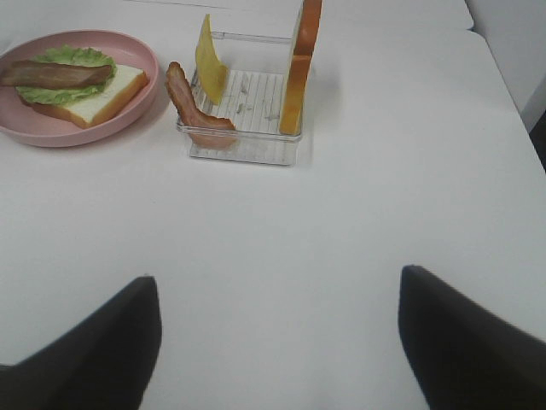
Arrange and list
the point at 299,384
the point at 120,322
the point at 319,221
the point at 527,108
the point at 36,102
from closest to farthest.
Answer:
the point at 120,322
the point at 299,384
the point at 319,221
the point at 36,102
the point at 527,108

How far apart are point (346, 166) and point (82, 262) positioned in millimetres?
283

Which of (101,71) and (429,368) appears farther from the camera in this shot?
(101,71)

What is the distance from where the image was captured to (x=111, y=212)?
420mm

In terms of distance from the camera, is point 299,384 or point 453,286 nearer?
point 299,384

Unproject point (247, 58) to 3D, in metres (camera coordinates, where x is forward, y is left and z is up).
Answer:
(0.580, 0.035, 0.178)

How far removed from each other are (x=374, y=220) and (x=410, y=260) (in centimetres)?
5.2

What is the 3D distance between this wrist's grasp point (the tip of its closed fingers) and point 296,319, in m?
0.250

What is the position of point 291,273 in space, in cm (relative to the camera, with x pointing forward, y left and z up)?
(38.5, -1.6, -7.6)

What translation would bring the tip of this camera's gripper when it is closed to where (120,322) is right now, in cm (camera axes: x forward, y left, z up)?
(-2.8, 3.3, 0.3)

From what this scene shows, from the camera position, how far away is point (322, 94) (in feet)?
1.819

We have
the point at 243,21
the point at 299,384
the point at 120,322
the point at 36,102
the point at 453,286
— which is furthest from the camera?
the point at 243,21

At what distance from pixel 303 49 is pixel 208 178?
0.534 feet

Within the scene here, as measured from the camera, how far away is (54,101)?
1.582 ft

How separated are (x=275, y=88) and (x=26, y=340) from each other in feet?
1.275

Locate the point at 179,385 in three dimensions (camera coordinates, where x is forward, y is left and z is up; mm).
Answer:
(322, 70, -147)

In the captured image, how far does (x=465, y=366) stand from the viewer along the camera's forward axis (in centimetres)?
8.6

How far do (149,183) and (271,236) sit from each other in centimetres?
14.2

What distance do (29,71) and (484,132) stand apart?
1.800 ft

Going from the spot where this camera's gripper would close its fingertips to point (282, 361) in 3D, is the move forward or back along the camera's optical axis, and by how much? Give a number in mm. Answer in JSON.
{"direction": "forward", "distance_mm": 215}

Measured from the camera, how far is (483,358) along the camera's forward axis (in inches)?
3.09

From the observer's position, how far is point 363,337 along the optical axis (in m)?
0.350

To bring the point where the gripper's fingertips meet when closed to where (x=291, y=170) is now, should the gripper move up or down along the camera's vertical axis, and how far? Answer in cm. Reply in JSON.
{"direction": "up", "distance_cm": 5.2}

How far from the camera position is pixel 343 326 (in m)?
0.356

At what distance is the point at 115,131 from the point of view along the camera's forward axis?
0.477m

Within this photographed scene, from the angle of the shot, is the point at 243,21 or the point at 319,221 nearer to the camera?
the point at 319,221

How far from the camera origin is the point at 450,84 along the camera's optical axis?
1.894ft
